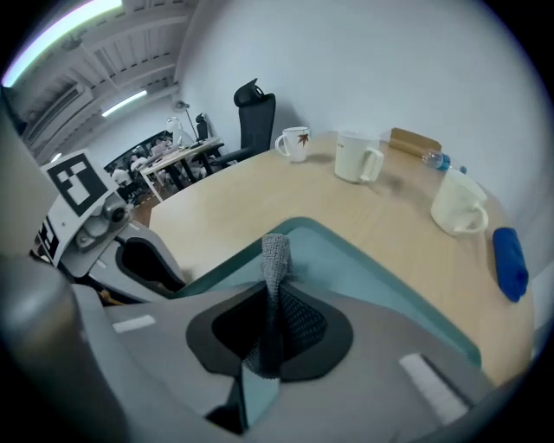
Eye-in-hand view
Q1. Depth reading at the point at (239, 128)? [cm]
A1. approx. 145.2 centimeters

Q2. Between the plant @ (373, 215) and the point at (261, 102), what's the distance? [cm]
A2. I don't see any plant in this image.

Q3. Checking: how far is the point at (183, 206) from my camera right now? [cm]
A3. approx. 29.0 centimeters

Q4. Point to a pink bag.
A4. I don't see a pink bag.

